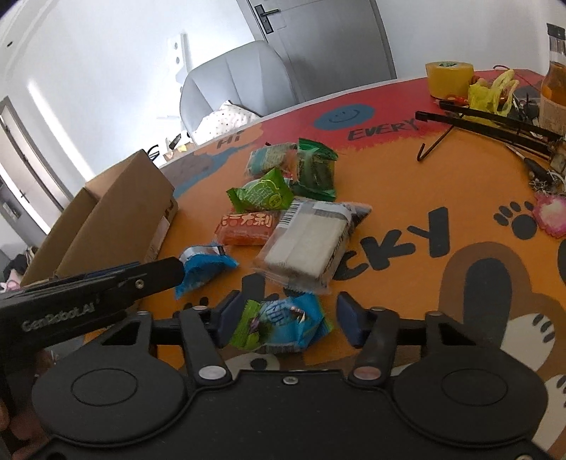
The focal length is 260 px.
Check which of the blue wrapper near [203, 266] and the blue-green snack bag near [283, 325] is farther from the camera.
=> blue wrapper
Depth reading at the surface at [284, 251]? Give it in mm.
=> 182
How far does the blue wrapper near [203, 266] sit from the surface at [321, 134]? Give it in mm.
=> 242
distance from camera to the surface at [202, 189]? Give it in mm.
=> 360
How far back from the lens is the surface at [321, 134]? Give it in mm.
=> 345
